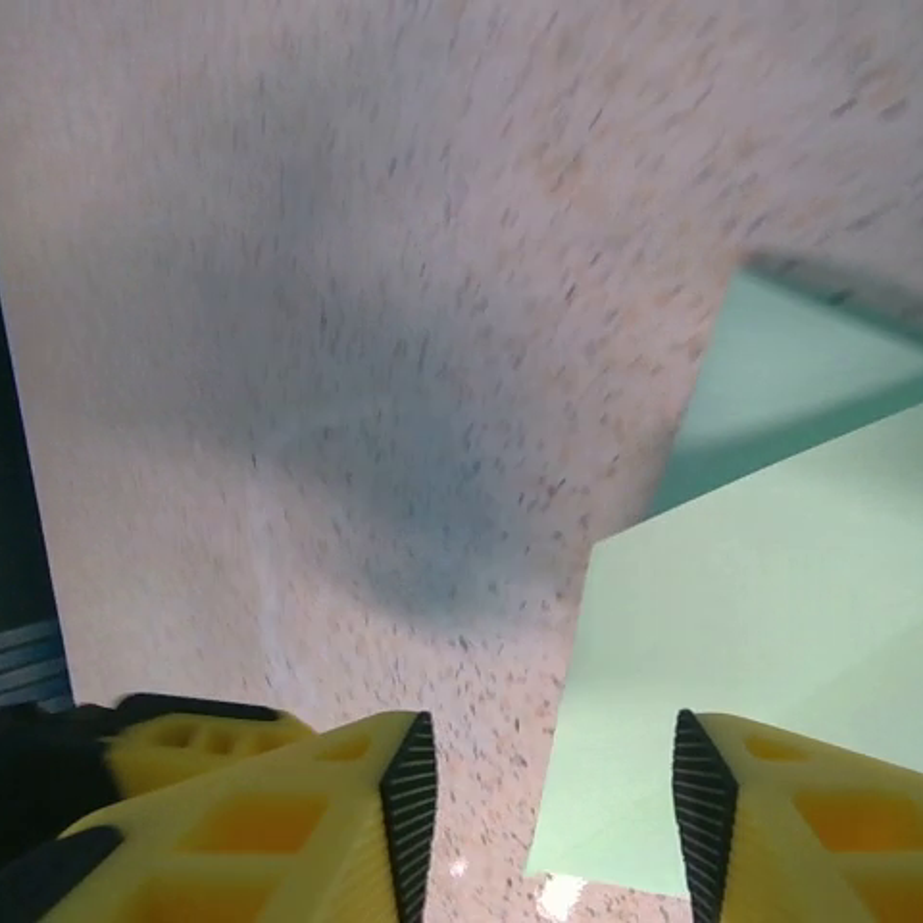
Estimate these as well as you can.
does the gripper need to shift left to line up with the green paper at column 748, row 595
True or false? False
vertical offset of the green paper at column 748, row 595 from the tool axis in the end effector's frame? Down: 0.023 meters
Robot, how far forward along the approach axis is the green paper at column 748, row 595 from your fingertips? 0.064 meters
